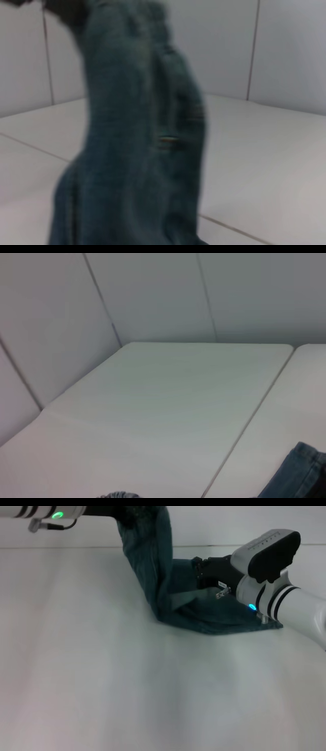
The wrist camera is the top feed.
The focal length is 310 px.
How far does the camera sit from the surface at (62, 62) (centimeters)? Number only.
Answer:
75.5
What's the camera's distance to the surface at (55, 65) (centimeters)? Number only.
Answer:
74.4
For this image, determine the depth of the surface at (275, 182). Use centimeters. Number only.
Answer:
44.8
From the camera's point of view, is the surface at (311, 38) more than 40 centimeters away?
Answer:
Yes.
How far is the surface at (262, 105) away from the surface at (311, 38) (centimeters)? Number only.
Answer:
19.7
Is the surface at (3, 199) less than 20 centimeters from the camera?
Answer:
No.
